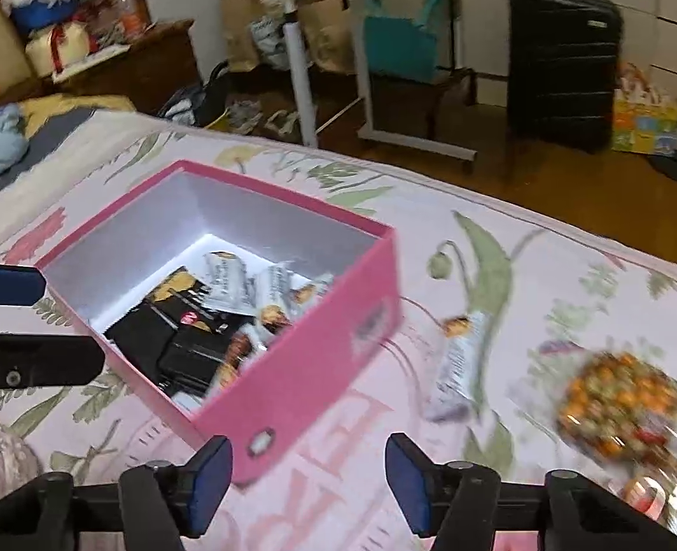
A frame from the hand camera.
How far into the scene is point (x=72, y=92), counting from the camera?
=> ~42.3 in
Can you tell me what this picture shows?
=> A robot gripper is near an open pink box holding small wrapped packets and black items, with another wrapped packet lying beside it on a floral cloth.
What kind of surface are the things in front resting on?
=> A floral-patterned cloth
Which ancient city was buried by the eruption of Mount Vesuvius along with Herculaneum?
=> Pompeii
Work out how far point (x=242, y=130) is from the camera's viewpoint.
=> ~64.2 in
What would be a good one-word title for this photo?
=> Packing
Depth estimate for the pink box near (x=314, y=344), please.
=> ~12.5 in
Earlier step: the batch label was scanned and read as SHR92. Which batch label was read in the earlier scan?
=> The batch label was read as SHR92.
